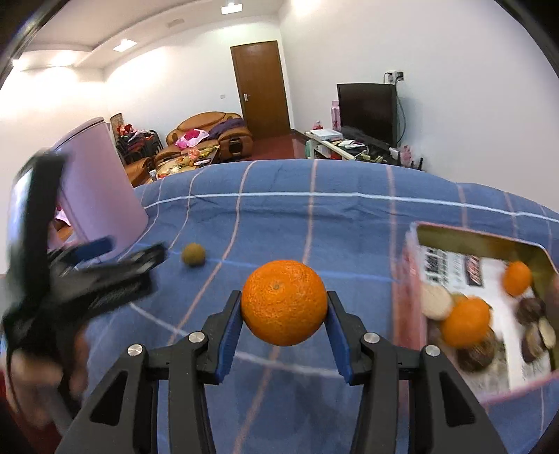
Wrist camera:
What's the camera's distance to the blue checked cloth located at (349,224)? 21 centimeters
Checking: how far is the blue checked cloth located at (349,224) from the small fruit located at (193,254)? 17 centimeters
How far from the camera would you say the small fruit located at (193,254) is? 22 centimeters
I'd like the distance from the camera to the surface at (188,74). 278 centimeters
